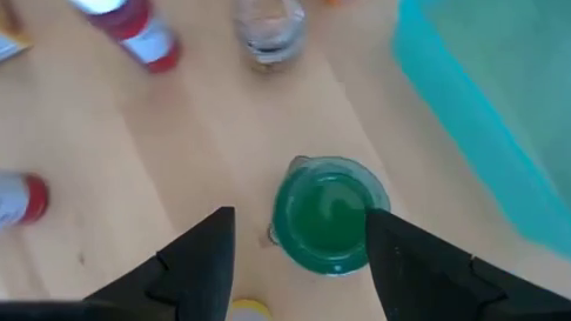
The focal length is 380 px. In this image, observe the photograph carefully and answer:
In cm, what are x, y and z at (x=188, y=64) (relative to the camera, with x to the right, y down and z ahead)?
(-6.7, -6.6, 25.8)

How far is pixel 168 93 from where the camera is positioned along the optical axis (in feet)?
0.840

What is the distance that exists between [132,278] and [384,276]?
0.191 feet

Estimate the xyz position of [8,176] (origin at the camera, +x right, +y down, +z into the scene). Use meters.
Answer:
(-0.167, 0.010, 0.221)

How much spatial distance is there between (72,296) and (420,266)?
247mm

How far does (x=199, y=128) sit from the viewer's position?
0.254 m

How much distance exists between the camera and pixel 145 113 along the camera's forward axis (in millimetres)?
255

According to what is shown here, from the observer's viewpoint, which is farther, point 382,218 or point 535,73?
point 535,73

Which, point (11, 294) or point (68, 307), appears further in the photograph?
point (11, 294)

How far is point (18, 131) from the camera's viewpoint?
25.3 centimetres

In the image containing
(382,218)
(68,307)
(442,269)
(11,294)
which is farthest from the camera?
(11,294)

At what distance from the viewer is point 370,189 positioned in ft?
0.477

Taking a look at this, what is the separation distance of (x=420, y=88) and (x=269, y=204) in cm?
12.3

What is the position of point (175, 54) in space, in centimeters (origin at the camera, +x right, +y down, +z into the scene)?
(-7.3, -7.0, 24.9)

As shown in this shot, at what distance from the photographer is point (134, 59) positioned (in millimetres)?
234

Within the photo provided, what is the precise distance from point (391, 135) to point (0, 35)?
0.850 ft

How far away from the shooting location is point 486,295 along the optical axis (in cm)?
6.2

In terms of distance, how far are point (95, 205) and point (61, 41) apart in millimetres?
117

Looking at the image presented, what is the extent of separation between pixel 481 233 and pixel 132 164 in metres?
0.233

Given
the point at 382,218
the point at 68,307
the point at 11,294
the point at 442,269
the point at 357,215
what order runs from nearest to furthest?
the point at 68,307 → the point at 442,269 → the point at 382,218 → the point at 357,215 → the point at 11,294

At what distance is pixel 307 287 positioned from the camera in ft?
0.806

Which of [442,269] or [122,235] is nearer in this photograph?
[442,269]

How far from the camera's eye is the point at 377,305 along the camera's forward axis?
24.5cm
